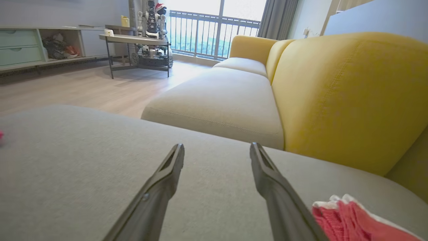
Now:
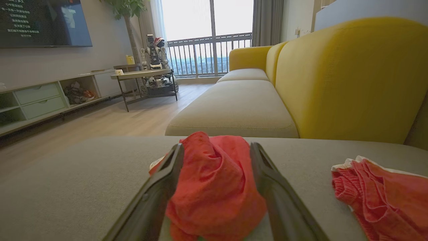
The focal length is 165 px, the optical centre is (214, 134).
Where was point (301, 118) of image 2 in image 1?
[291, 127]
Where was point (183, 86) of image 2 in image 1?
[178, 63]
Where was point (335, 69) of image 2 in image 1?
[340, 84]
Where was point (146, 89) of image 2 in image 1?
[137, 58]
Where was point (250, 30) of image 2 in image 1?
[259, 19]
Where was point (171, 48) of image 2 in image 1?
[173, 18]
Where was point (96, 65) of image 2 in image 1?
[86, 19]
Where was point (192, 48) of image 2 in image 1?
[195, 23]
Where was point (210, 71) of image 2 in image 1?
[209, 53]
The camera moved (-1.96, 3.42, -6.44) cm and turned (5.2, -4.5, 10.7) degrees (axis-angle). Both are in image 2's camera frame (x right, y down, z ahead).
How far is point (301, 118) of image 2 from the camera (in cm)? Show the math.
In image 1: (291, 127)
Lens distortion: small
Corrected for the turn = (291, 127) rotated by (-5.2, 4.5, -10.7) degrees = (306, 126)
Shift in y = 126 - 118 = 8 px, too small to triangulate
Depth by eye ≈ 64.5 cm
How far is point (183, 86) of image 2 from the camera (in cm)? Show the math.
In image 1: (178, 63)
Lens distortion: small
Corrected for the turn = (178, 63) rotated by (-5.2, 4.5, -10.7) degrees = (182, 87)
Shift in x = 182 - 183 = -1 px, too small to triangulate
Depth by eye ≈ 368.6 cm
